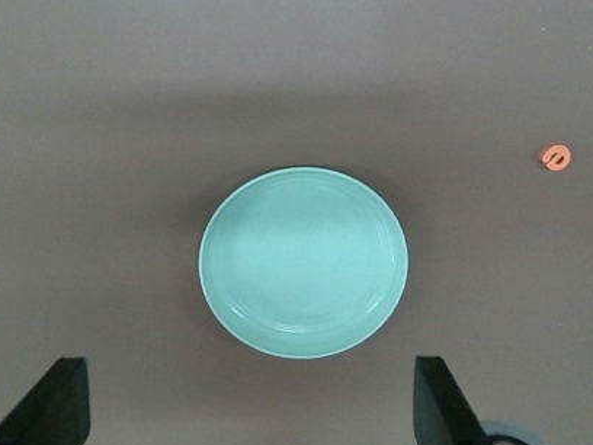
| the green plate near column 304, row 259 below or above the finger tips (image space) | Above |
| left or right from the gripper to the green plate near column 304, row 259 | Right |
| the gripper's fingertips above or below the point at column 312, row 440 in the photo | Above |
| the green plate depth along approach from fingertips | 38.2 centimeters |
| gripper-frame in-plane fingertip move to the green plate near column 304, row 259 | 2.6 centimeters to the right, 7.1 centimeters down |
